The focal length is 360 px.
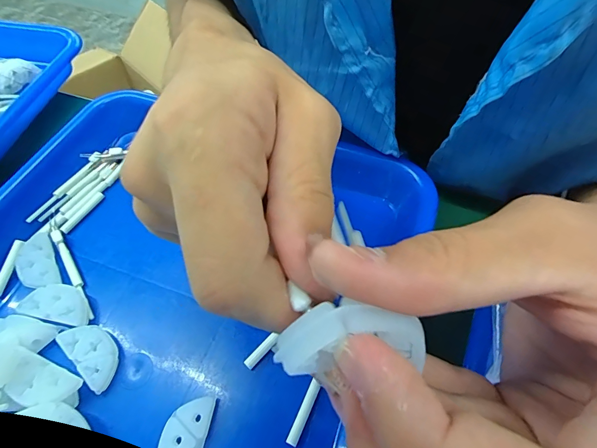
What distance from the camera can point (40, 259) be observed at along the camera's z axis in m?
0.211

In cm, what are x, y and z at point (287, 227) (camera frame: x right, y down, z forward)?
(-0.3, 0.1, 9.6)

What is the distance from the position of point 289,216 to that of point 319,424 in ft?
0.401

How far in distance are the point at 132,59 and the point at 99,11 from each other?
89.4 cm

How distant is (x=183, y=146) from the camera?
91mm

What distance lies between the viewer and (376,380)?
68mm

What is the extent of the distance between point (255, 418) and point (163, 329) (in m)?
0.069

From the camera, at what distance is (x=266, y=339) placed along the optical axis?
190 mm

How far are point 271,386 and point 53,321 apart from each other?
0.123 metres

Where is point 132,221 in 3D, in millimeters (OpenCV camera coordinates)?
(-109, -2, 235)

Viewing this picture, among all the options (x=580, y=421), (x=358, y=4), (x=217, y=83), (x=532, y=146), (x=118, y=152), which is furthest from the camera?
(x=118, y=152)

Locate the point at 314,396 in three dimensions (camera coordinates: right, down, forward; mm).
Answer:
(8, 84, 175)

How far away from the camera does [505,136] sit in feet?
0.611

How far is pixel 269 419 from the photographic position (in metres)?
0.172

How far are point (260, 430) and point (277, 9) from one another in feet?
0.684

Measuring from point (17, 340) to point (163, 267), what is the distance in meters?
0.077

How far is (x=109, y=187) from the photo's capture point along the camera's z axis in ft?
0.808

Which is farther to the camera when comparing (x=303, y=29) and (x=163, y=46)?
(x=163, y=46)

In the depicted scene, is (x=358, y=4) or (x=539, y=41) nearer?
(x=539, y=41)

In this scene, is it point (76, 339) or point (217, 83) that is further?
point (76, 339)

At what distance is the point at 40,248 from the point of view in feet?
0.709

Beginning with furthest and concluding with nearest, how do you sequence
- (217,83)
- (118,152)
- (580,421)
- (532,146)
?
(118,152) → (532,146) → (217,83) → (580,421)

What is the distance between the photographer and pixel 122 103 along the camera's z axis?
262 mm
